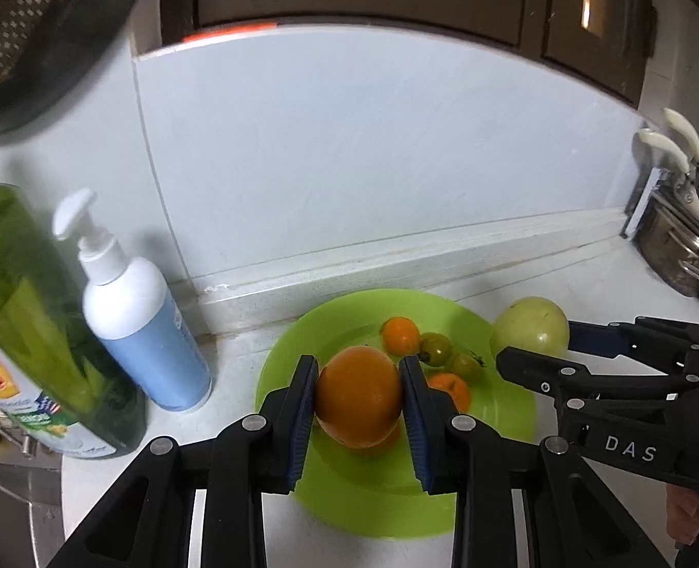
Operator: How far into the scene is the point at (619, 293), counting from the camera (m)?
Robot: approximately 0.34m
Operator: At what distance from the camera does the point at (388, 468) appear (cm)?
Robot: approximately 19cm
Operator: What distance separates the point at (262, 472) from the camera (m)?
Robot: approximately 0.06m
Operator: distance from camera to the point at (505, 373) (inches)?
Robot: approximately 6in
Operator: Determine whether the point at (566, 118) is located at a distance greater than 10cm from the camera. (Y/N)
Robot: Y
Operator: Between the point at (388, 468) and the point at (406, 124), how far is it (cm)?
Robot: approximately 26cm
